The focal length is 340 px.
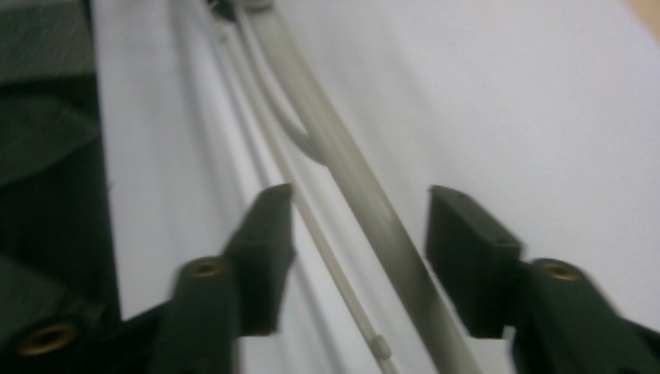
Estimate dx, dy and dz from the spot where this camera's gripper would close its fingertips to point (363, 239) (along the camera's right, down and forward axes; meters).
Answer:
(0.014, 0.028, 0.114)

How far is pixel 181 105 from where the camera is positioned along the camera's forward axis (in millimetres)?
251

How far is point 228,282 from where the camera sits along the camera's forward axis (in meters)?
0.064

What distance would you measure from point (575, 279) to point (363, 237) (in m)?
0.165

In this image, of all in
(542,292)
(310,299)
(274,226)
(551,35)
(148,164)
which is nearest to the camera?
(542,292)

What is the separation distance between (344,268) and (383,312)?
3.6 cm

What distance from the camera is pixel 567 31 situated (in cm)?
32.6

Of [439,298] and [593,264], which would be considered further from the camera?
[593,264]

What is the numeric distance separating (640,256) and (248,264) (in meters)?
0.298

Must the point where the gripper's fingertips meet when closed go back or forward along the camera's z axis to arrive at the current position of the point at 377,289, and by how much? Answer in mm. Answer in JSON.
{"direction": "forward", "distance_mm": 102}

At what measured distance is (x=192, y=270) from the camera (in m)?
0.067

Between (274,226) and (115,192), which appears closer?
(274,226)

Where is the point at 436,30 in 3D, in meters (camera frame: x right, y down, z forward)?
(0.098, -0.143, 0.307)

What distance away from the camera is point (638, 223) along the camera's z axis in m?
0.253

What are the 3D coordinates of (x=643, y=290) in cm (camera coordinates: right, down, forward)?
(21.7, 7.2, 23.3)

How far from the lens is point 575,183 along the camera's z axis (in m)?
0.261

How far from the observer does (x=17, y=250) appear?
261 millimetres

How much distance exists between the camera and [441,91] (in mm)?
281

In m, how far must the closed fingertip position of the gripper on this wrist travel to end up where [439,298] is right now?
0.038

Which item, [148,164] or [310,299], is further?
[148,164]

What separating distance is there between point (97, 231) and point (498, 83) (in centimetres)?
36.0

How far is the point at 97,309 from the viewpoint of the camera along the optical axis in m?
0.256

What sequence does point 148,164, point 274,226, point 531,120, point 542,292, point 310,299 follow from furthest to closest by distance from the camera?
point 531,120 > point 148,164 > point 310,299 > point 274,226 > point 542,292

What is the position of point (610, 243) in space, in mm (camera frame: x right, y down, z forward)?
(204, 41, 244)

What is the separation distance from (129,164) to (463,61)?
27.9cm

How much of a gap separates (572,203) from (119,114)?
341 millimetres

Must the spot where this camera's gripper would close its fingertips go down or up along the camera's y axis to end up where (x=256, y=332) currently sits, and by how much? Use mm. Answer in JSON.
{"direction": "down", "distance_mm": 26}
